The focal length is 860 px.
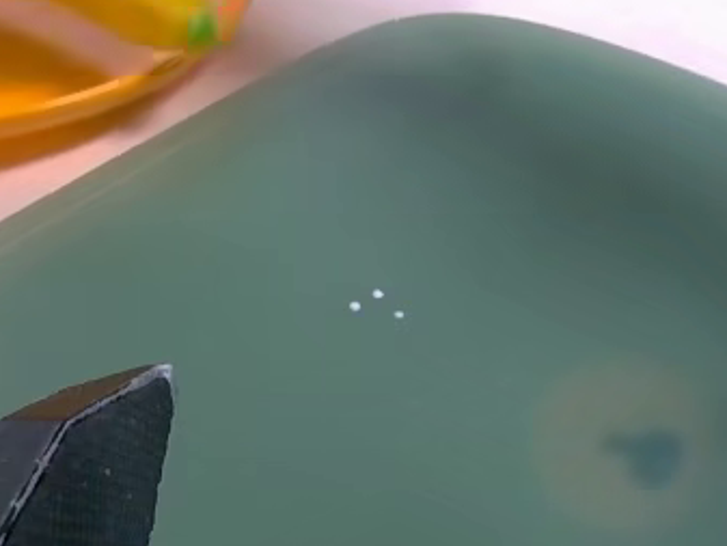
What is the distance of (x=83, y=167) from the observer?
24.1 centimetres

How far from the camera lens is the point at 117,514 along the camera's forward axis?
8.2 cm

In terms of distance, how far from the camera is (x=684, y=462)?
17.0cm

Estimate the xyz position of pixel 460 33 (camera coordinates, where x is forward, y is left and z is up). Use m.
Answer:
(0.299, -0.034, 0.083)

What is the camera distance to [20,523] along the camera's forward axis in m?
0.065

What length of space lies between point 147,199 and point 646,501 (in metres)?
0.143

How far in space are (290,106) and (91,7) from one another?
0.283 feet

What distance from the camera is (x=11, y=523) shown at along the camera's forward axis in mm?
64

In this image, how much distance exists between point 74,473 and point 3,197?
0.571 feet

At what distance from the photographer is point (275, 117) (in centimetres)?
25.5

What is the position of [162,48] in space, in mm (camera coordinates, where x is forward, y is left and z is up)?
(279, 64, 72)

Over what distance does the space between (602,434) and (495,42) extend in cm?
16.6

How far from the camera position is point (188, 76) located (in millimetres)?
275

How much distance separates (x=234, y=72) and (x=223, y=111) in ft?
0.080

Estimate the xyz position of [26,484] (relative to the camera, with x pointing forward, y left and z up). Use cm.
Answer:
(6.8, 2.7, -1.7)

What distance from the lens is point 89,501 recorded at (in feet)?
0.251

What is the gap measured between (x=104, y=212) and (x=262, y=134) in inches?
2.05

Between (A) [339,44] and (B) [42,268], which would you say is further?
(A) [339,44]

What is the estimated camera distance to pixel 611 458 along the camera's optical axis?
6.70 inches
